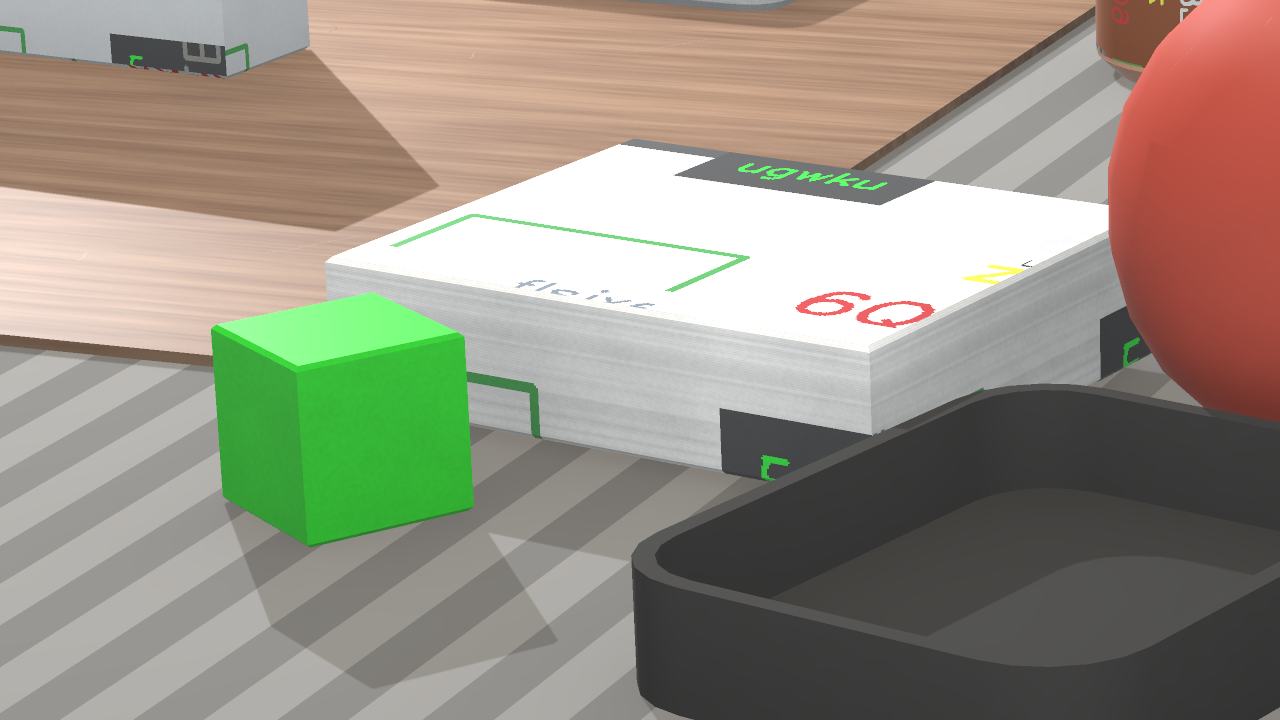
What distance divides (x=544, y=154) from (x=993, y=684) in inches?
12.97

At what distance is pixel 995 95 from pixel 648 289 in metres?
0.230

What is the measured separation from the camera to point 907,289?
72.4cm

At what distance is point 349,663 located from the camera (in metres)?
0.654

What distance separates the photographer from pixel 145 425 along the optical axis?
29.95 inches

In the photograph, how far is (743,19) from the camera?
1008mm

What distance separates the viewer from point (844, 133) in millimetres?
912

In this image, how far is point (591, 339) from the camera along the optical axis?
726mm

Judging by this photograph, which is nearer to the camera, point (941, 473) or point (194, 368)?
point (941, 473)

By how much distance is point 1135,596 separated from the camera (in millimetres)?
657

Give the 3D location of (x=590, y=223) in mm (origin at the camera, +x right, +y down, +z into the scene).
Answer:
(-8, -22, 767)

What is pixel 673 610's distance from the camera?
0.625 m

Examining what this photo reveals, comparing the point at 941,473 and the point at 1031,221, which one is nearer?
the point at 941,473

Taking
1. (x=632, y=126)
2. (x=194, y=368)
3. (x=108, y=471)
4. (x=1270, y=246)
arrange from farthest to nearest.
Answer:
(x=632, y=126) → (x=194, y=368) → (x=108, y=471) → (x=1270, y=246)

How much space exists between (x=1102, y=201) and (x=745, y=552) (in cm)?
22.7

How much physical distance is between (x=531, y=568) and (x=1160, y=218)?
106 millimetres

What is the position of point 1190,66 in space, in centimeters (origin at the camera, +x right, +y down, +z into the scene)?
(8.1, -4.3, 69.4)
